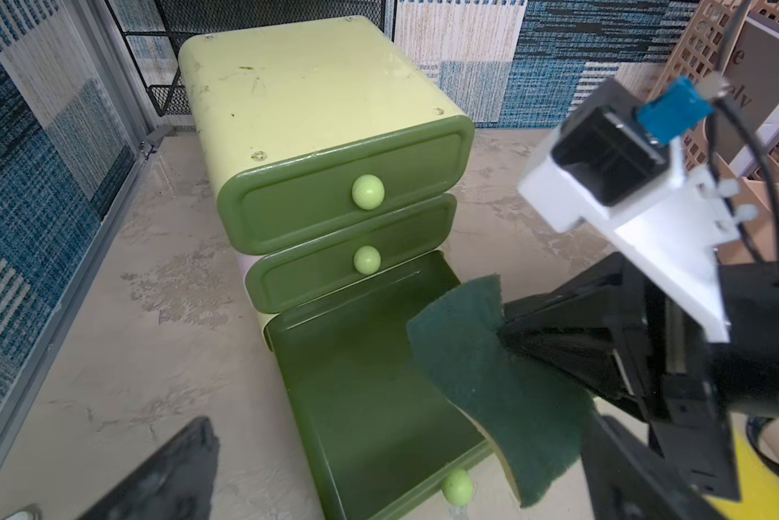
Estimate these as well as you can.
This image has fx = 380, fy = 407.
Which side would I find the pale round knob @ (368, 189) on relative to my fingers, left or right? Left.
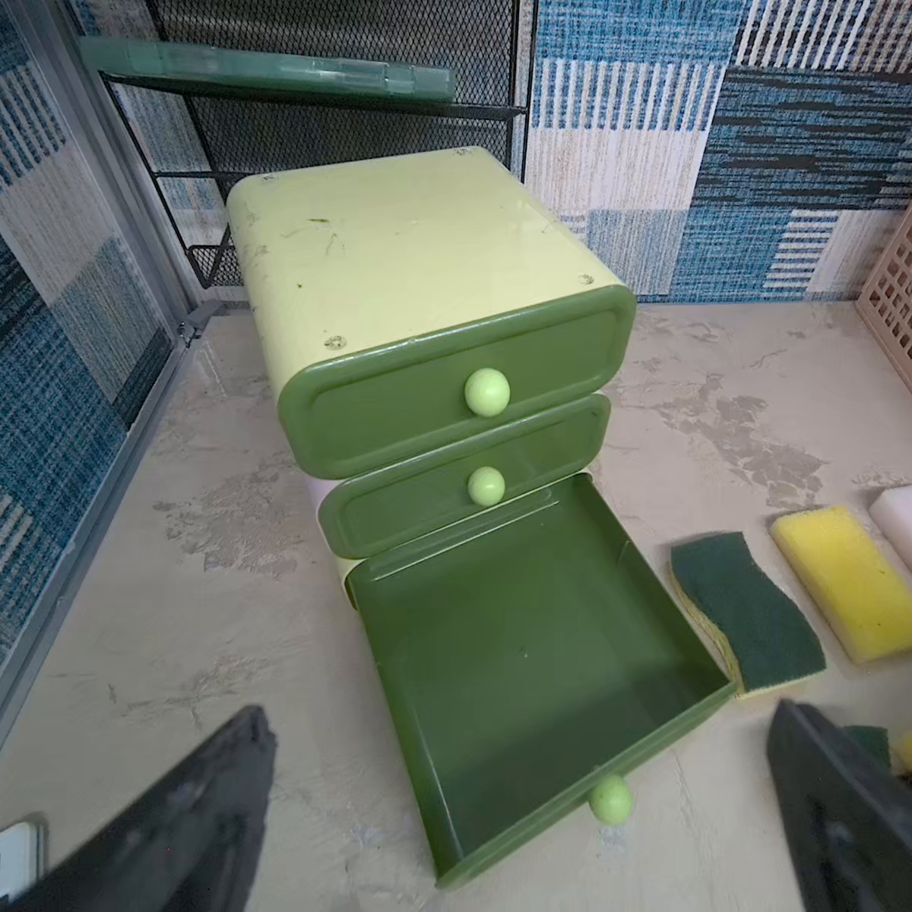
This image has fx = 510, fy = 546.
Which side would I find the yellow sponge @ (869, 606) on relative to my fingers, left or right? Right.
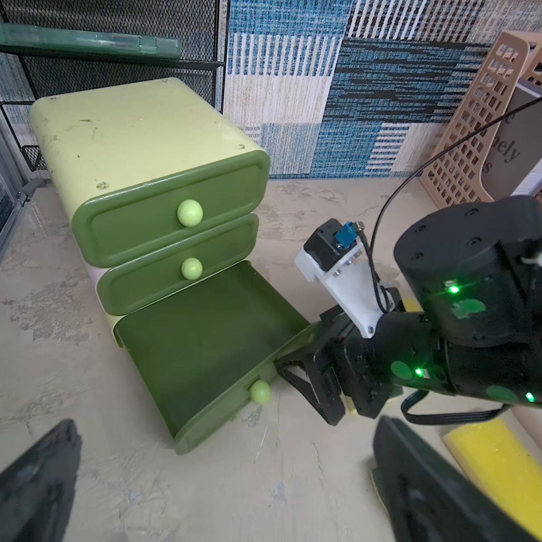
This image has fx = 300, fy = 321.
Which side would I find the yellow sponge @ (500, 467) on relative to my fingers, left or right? Right.
